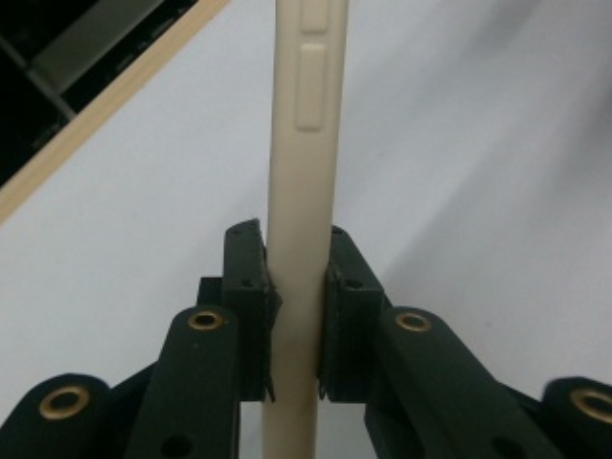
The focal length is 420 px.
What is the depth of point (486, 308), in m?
0.164
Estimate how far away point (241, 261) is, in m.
0.088
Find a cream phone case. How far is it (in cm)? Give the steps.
Pixel: (306, 144)
Edges: (268, 227), (330, 230)
Size in pixels = sqrt((330 - 268)^2 + (230 - 227)^2) = 62 px
Real size ≈ 1.2 cm
Depth = focal length * real size / size in pixels = 420 * 1.2 / 62 = 8.1 cm
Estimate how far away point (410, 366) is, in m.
0.062
